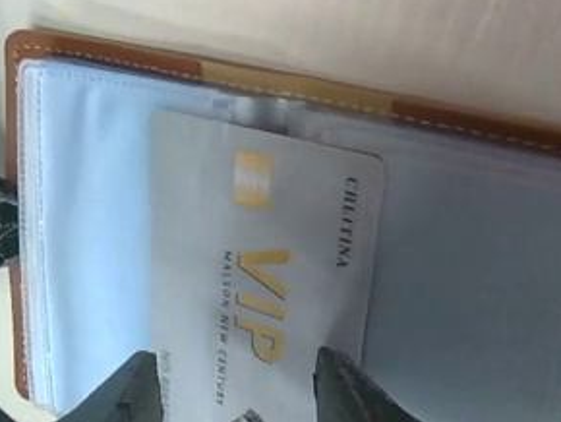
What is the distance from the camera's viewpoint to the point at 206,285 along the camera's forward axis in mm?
164

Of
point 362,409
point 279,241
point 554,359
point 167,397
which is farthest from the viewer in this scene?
point 167,397

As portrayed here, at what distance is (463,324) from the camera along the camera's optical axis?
5.31 inches

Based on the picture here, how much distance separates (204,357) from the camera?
0.170m

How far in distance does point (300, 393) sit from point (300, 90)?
0.063m

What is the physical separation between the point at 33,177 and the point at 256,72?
60 mm

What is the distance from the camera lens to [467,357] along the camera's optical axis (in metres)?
0.136

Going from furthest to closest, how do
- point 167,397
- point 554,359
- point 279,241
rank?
1. point 167,397
2. point 279,241
3. point 554,359

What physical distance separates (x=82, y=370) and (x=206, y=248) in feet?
0.179

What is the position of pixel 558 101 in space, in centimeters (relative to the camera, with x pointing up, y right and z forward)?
(1.8, 4.6, 13.0)

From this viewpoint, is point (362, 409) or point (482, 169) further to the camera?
point (482, 169)

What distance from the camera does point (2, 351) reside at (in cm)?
22.9

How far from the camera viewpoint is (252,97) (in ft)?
0.504

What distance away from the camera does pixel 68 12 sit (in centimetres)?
18.2

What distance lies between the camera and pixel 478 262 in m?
0.131

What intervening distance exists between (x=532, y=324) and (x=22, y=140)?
11.9 cm

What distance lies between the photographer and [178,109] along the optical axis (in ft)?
0.526

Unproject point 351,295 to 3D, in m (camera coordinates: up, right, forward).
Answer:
(-0.016, 0.014, 0.146)

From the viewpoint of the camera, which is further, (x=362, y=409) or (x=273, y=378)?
(x=273, y=378)

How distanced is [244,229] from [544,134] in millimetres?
60

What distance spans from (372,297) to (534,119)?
4.3 centimetres

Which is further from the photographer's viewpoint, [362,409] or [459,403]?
[459,403]

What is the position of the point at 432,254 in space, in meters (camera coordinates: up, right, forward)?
(-0.008, 0.027, 0.135)
